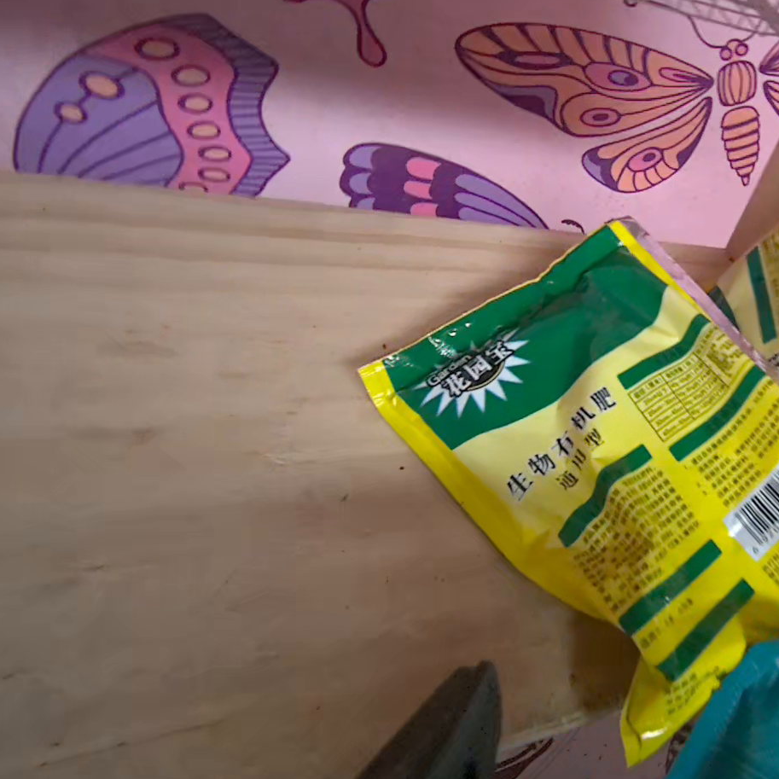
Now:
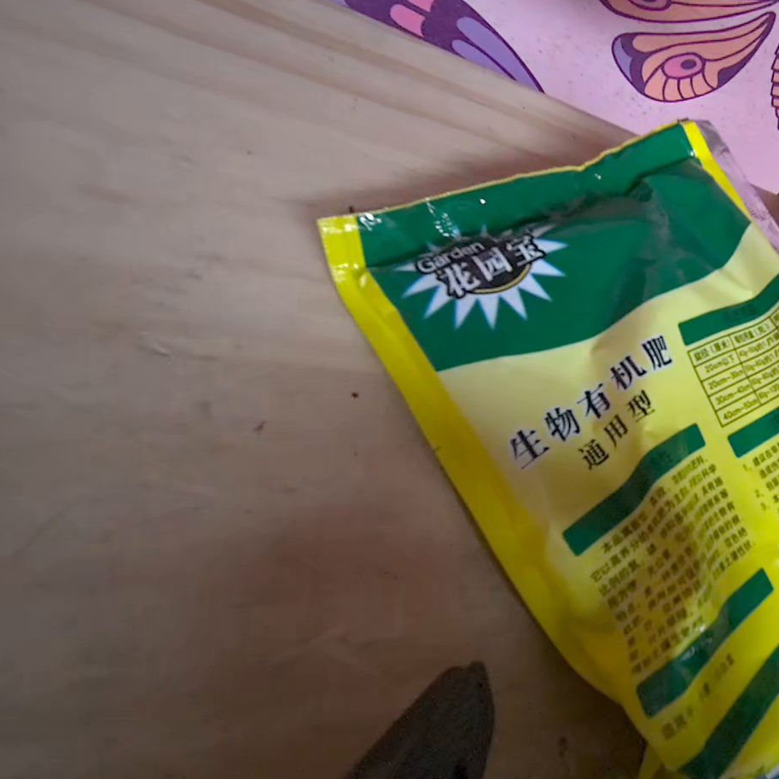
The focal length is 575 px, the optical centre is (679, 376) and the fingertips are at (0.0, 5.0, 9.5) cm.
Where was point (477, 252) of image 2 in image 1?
[466, 362]
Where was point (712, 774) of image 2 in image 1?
[678, 670]
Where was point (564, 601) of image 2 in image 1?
[560, 578]
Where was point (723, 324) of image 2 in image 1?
[655, 367]
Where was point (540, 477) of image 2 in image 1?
[531, 502]
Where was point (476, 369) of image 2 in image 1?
[476, 442]
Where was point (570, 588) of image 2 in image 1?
[562, 570]
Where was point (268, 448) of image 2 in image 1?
[351, 510]
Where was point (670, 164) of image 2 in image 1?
[604, 257]
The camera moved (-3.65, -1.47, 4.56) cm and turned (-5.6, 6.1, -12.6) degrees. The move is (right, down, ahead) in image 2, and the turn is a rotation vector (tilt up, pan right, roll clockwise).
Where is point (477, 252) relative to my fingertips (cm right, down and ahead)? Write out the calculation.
In image 1: (466, 362)
Lens distortion: small
With the camera's turn undone = (466, 362) rotated by (5.6, -6.1, 12.6) degrees = (406, 248)
Disparity in x = 406 - 477 = -71 px
Pixels from centre = 406 - 679 = -273 px
Depth = (focal length * move right - pixels from centre * move ahead) / disparity = (575 * (-3.65) - (-273) * 4.56) / (-71) = (-2098.75 - (-1244.88)) / (-71) = -853.87 / (-71) = 12.0 cm
Right of the camera ≈ -4.3 cm
Down from the camera ≈ -2.4 cm
Offset = (right, down, depth) - fingertips = (-4.3, -2.4, 12.0) - (0.0, 5.0, 9.5) = (-4.3, -7.4, 2.5) cm
Between the fingers? no
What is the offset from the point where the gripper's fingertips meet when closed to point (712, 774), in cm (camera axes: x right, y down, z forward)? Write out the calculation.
In image 1: (678, 670)
Lens distortion: small
With the camera's turn undone = (678, 670) rotated by (5.6, -6.1, 12.6) degrees = (562, 592)
Disparity in y = 592 - 774 = -182 px
Pixels from centre = 592 - 376 = 216 px
Depth = (focal length * move down - pixels from centre * move ahead) / disparity = (575 * (-1.47) - 216 * 4.56) / (-182) = (-845.25 - 984.96) / (-182) = -1830.21 / (-182) = 10.1 cm
Right of the camera ≈ 0.6 cm
Down from the camera ≈ 6.6 cm
Offset = (right, down, depth) - fingertips = (0.6, 6.6, 10.1) - (0.0, 5.0, 9.5) = (0.6, 1.6, 0.6) cm
Between the fingers? maybe
